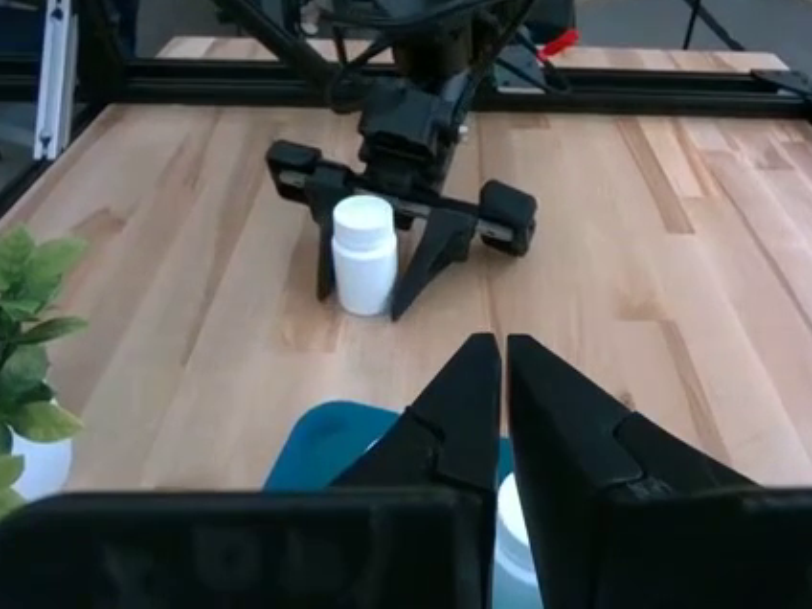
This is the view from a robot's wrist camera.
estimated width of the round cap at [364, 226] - 4 cm
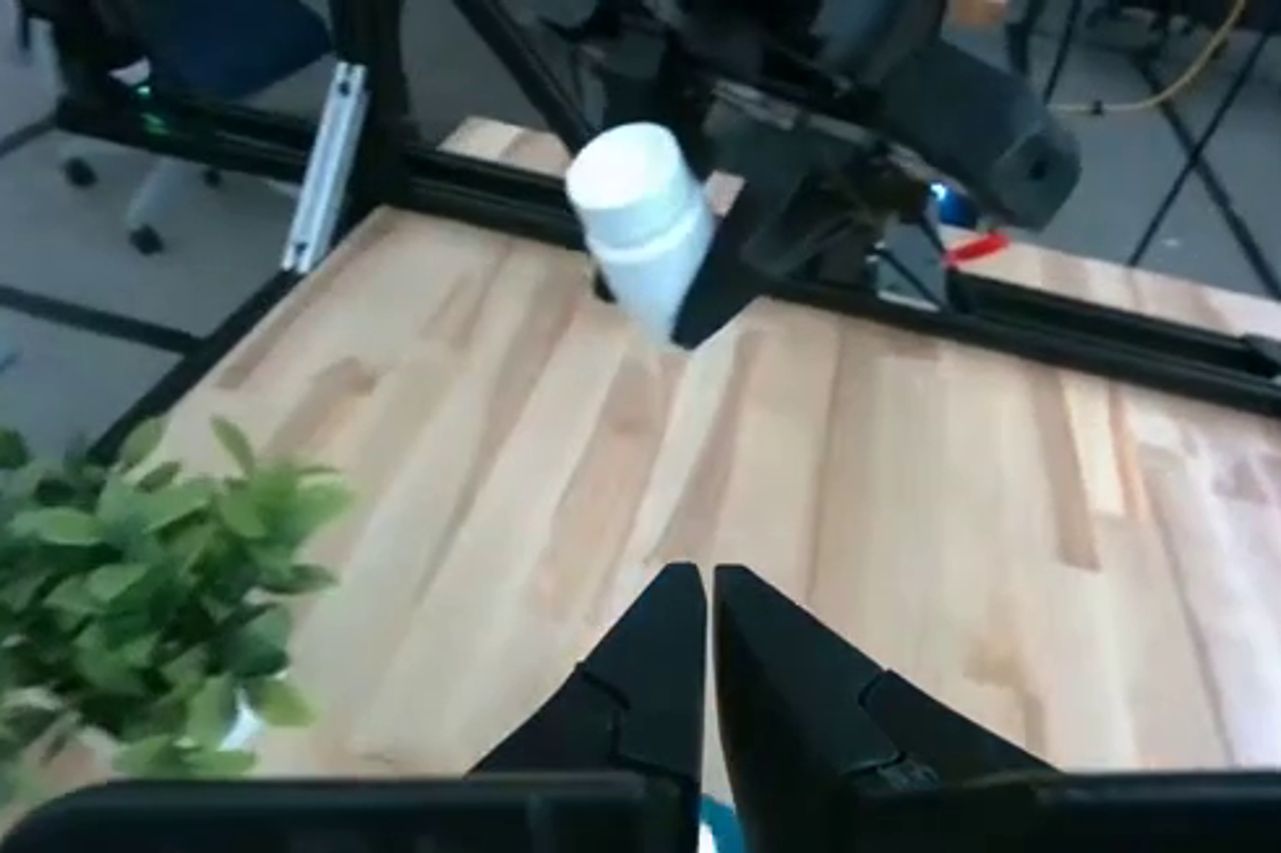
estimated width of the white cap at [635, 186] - 4 cm
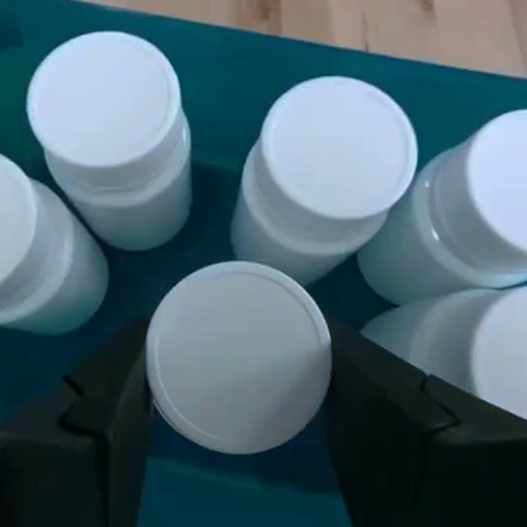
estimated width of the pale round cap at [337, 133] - 3 cm
